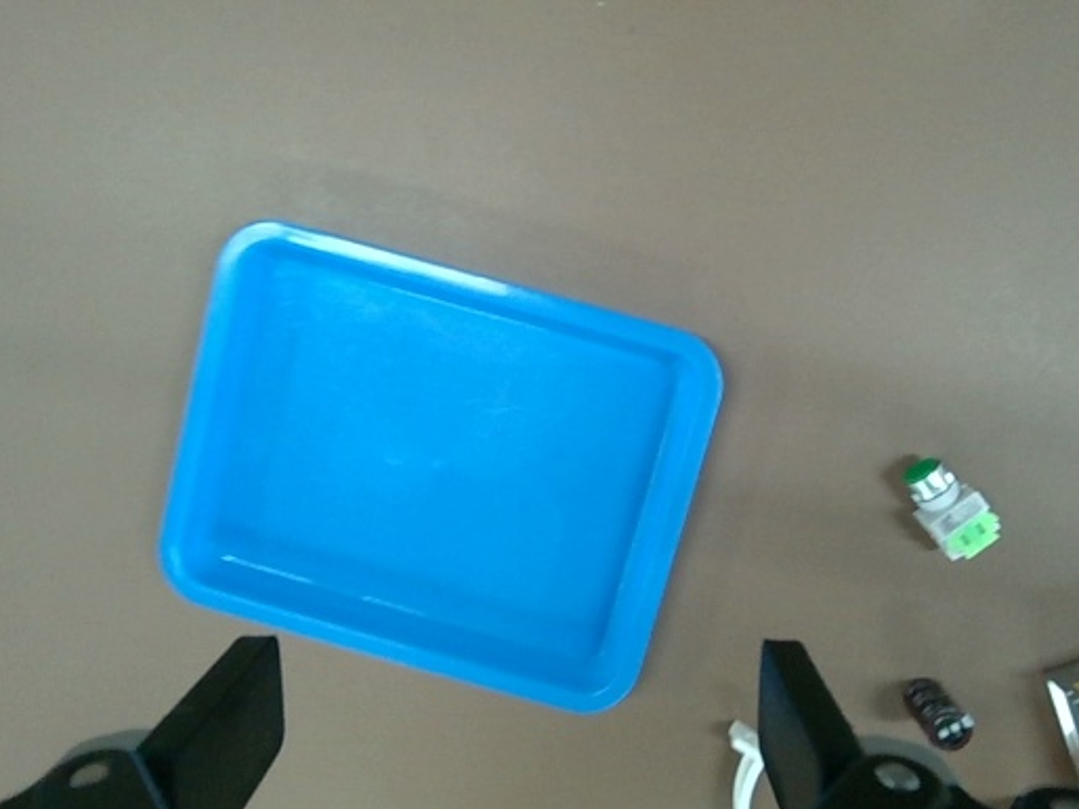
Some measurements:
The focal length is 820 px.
- Seen in the photo, is the capacitor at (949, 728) positioned left or right of the blue tray at (435, 469)?
- Right.
- Is the blue tray at (435, 469) narrow enough to grasp if the fingers open to 25 inches?
- Yes.
- The blue tray at (435, 469) is the goal: which vertical direction on screen gets the capacitor there?
- Up.
